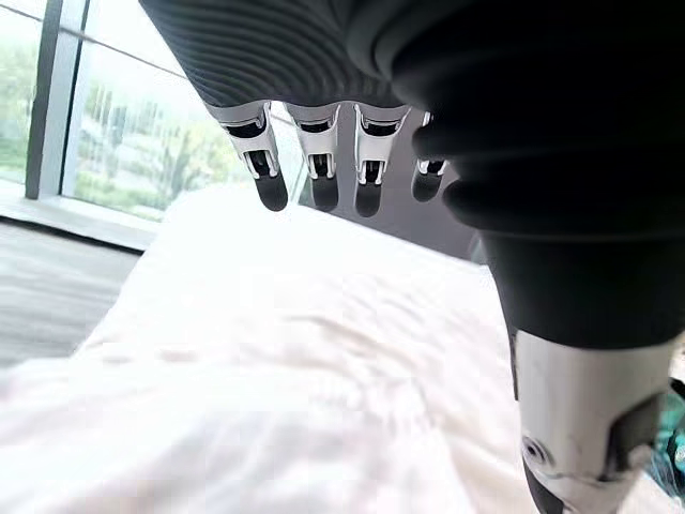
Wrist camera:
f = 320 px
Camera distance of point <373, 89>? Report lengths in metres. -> ~0.088 meters
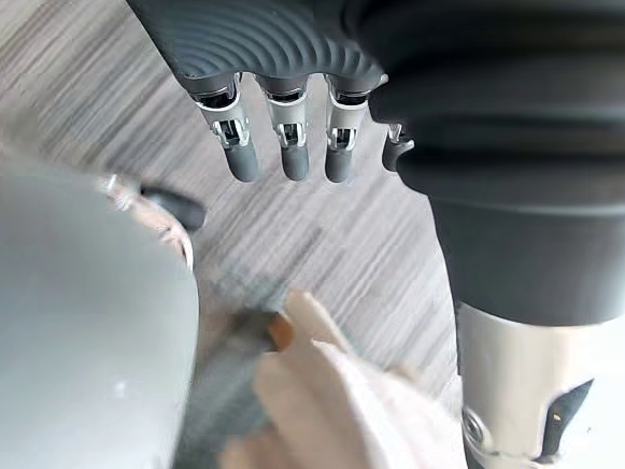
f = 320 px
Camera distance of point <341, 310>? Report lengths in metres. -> ~0.668 meters
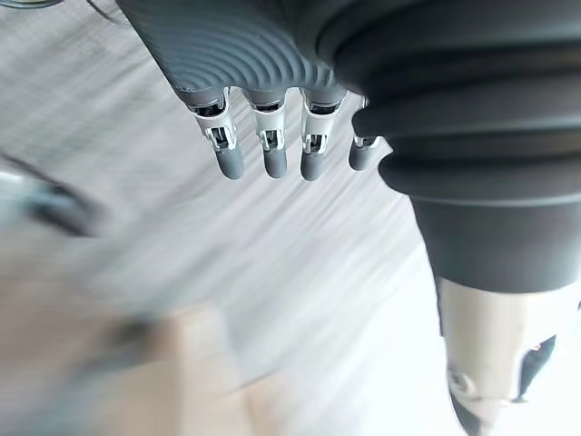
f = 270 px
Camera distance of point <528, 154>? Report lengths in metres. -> ~0.051 meters
